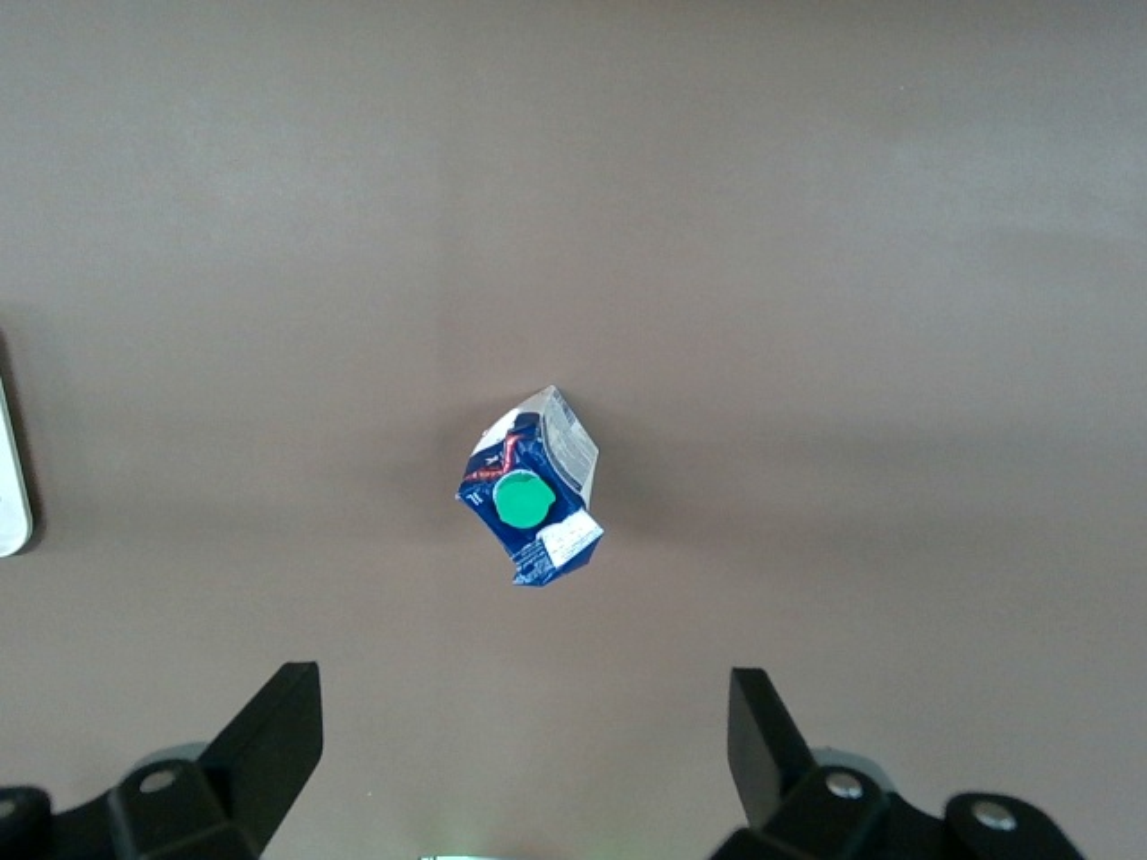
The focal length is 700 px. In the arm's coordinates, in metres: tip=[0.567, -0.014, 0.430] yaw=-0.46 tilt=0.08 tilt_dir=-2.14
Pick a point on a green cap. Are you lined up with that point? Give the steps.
Green cap: at (524, 497)
Where the gripper would land: (563, 413)
Offset right in the picture ≈ -0.019 m
Offset up in the picture ≈ -0.022 m
Picture right, in the arm's axes = (cos(yaw), sin(yaw)) = (cos(-0.46), sin(-0.46)) = (0.896, -0.444)
Picture up, in the arm's axes = (-sin(yaw), cos(yaw)) = (0.444, 0.896)
Move = offset right · picture right + offset up · picture up = -0.019 · (0.896, -0.444) + (-0.022) · (0.444, 0.896) = (-0.027, -0.011) m
Goal = tip + move = (0.567, -0.014) + (-0.027, -0.011) = (0.540, -0.025) m
Length of the move = √((-0.027)² + (-0.011)²) = 0.029 m
Lined up (within 0.02 m)? 0.029 ≥ 0.02, so no
